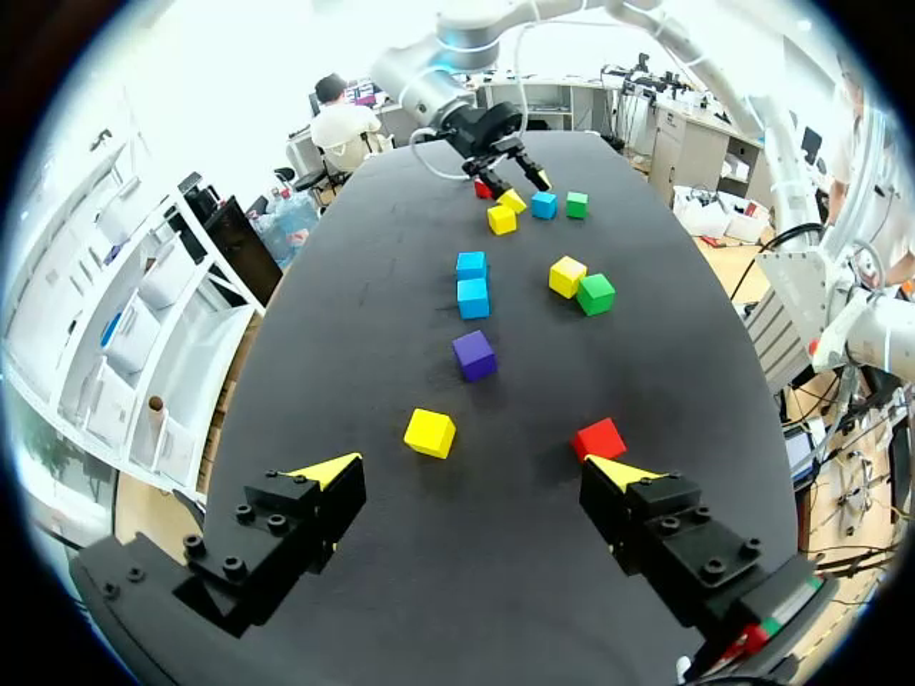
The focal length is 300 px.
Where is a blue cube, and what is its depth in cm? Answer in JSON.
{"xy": [472, 289], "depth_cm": 31.0}
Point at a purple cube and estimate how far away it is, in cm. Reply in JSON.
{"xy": [475, 353], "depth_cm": 26.6}
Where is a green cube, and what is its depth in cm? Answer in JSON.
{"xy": [595, 296], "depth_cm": 28.4}
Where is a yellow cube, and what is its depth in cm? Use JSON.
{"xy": [431, 432], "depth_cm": 23.0}
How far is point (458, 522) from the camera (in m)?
0.213
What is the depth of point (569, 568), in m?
0.178
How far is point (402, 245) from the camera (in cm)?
42.5
